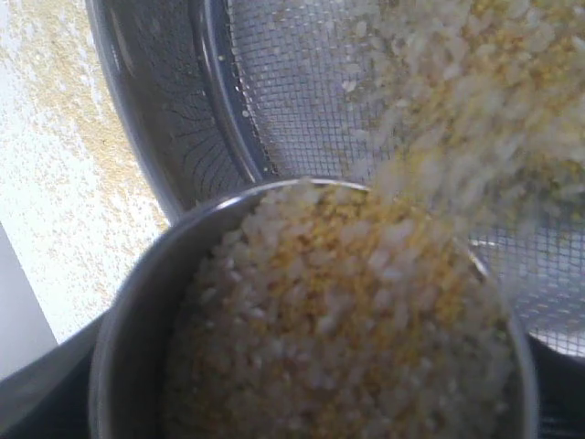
> Is the spot at pixel x=305, y=112 nearer the camera than the spot at pixel x=346, y=16, or is it the reverse?
spot at pixel x=346, y=16
> Taking depth into account, what's the distance between the spot at pixel x=305, y=112 and the spot at pixel x=542, y=238 in meters? Number only.
0.085
> Find the difference in distance from the camera, the spot at pixel x=32, y=233 versus the spot at pixel x=542, y=238. (in meters) Number only.
0.260
> What's the range from the camera to the spot at pixel x=181, y=145 in meters? Number only.
0.160
